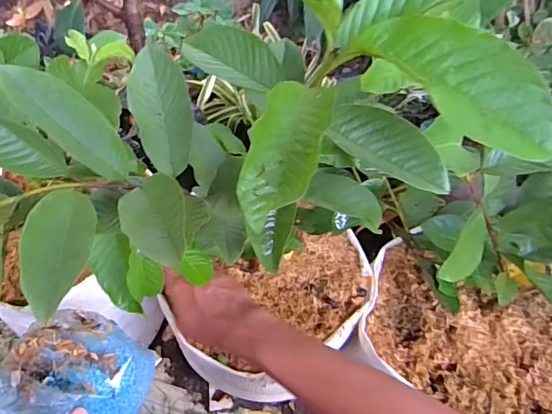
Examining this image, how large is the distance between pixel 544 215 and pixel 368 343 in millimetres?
233

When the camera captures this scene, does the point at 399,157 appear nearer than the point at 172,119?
Yes

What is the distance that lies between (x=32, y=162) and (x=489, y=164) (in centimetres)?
37.8

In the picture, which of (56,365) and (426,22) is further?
(56,365)

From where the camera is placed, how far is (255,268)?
1.948ft

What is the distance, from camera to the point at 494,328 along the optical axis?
586 millimetres

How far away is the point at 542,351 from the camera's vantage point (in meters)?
0.569

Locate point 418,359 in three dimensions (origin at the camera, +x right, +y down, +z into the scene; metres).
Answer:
(0.171, 0.187, 0.559)

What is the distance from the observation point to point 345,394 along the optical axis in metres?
0.373

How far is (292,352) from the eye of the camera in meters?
0.403

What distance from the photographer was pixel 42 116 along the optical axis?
0.990ft

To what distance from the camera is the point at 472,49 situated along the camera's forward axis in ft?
0.723

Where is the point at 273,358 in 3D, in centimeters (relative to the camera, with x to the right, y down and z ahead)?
(-0.4, 14.0, 40.3)

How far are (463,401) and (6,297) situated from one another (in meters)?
0.570

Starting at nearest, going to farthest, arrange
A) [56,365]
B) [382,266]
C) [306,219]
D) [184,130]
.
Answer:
[56,365]
[184,130]
[306,219]
[382,266]

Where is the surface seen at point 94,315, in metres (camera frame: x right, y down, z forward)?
(-0.135, 0.081, 0.313)

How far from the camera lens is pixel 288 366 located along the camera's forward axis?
0.398 meters

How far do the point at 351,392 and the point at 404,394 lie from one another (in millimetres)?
42

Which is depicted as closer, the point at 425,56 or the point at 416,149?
the point at 425,56

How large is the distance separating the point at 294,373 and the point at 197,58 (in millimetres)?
277

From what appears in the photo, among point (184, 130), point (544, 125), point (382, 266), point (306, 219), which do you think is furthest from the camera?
point (382, 266)

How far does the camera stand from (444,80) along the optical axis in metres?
0.227

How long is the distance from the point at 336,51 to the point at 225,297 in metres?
0.281
